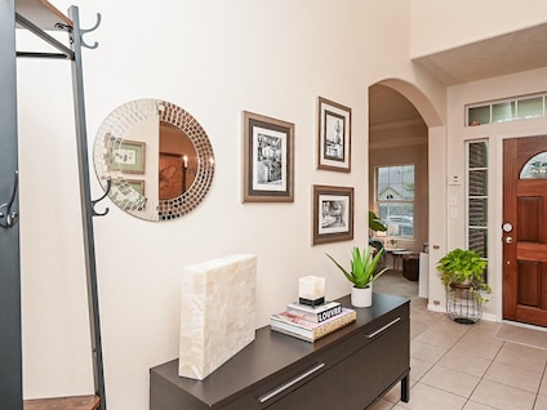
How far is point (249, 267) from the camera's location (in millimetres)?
1676

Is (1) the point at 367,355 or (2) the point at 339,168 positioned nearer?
(1) the point at 367,355

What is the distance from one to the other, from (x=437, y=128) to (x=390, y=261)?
3.96 metres

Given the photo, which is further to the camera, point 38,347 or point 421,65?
point 421,65

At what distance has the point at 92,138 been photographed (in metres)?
1.48

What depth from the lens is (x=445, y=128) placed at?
4.28 meters

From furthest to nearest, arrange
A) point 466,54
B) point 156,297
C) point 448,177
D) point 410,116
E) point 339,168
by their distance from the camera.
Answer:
1. point 410,116
2. point 448,177
3. point 466,54
4. point 339,168
5. point 156,297

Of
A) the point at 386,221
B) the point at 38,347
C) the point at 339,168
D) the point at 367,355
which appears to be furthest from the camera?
the point at 386,221

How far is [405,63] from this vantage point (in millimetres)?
3419

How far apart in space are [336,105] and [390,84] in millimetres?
1186

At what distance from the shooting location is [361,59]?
2853 mm

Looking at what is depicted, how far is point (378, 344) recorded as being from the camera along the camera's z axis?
6.83 feet

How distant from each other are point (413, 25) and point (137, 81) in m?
3.02

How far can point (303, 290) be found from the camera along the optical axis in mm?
1955

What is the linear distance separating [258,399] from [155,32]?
163 cm

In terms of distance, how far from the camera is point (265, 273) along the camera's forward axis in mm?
2109

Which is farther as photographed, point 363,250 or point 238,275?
point 363,250

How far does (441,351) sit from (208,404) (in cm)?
279

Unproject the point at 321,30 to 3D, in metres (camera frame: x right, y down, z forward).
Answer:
(0.35, -1.23, 2.48)

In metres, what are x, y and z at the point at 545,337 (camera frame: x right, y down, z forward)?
(2.90, 1.41, 3.40)

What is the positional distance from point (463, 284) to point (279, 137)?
310 cm

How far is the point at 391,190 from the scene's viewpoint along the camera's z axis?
7.76 meters

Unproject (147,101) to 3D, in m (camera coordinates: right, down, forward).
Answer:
(-0.54, -0.45, 1.62)
